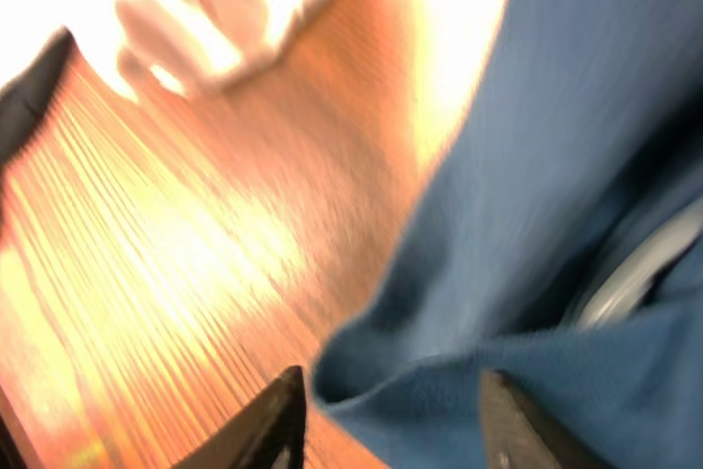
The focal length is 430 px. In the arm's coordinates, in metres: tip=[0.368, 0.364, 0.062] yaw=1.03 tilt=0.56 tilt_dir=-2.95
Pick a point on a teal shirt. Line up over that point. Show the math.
Teal shirt: at (617, 194)
Where the gripper would land: (469, 326)
Gap right in the image ≈ 0.047 m
Gap up in the image ≈ 0.047 m
Image right, in the arm's axes = (cos(yaw), sin(yaw)) = (cos(1.03), sin(1.03)) = (0.515, 0.857)
Image up, in the arm's axes = (-sin(yaw), cos(yaw)) = (-0.857, 0.515)
Move = gap right × image right + gap up × image up = 0.047 × (0.515, 0.857) + 0.047 × (-0.857, 0.515) = (-0.016, 0.064) m
New position = tip + move = (0.368, 0.364) + (-0.016, 0.064) = (0.352, 0.428) m
Distance to move = √((-0.016)² + 0.064²) = 0.066 m
Already lined up (within 0.02 m)? 0.066 ≥ 0.02, so no
